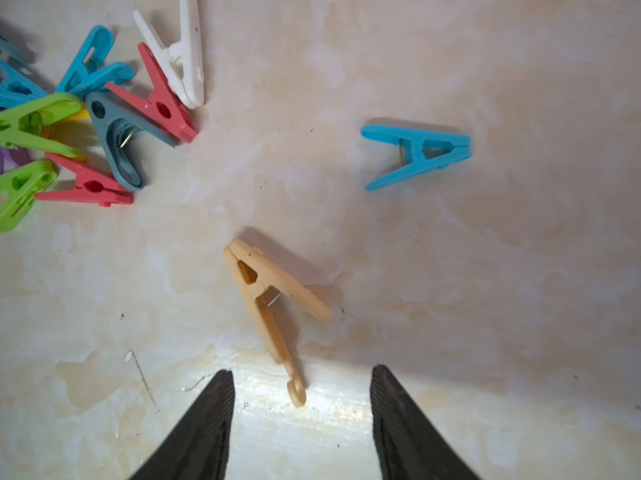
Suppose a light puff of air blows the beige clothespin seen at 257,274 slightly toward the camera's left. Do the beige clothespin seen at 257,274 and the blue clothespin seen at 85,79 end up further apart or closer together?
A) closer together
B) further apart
A
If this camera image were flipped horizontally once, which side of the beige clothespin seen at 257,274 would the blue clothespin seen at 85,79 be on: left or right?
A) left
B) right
B
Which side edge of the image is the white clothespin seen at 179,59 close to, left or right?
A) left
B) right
A
